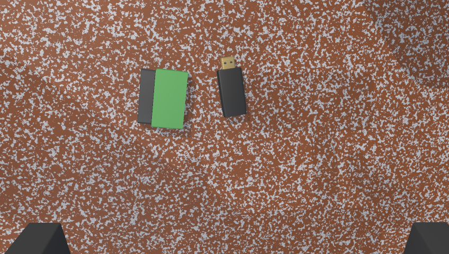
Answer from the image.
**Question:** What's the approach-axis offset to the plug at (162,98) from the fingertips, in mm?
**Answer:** 117 millimeters

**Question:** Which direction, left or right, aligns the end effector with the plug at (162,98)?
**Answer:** left

